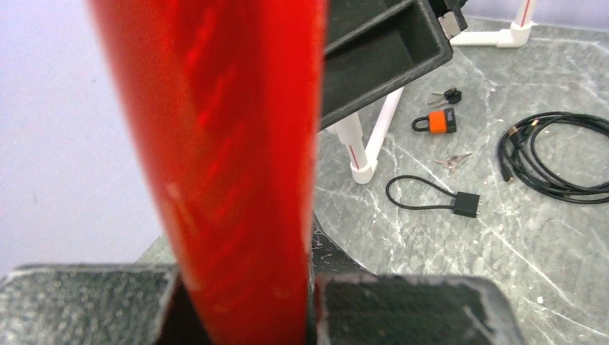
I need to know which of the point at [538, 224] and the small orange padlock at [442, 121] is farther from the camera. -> The small orange padlock at [442, 121].
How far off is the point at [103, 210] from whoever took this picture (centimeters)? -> 52.6 cm.
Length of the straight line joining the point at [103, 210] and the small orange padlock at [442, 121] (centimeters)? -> 60.4 cm.
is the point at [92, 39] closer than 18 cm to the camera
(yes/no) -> No.
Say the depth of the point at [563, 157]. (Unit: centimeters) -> 46.0 cm.
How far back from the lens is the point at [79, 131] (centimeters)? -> 45.6 cm.
